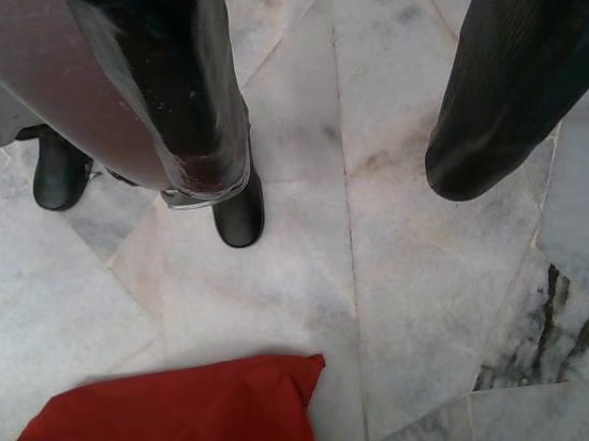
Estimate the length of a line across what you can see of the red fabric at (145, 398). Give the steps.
Physical size ≈ 32.5 cm
Opposite edges: (53, 398), (309, 398)
Size in pixels = 309 - 53 = 256 px
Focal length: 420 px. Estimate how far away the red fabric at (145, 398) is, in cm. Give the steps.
Depth = focal length × physical size / size in pixels = 420 × 32.5 / 256 = 53.3 cm
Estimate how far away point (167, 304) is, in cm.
57.8
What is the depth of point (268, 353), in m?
0.571
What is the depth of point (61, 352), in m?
0.569
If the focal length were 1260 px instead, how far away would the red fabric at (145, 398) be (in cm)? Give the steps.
Depth = focal length × physical size / size in pixels = 1260 × 32.5 / 256 = 160.0 cm
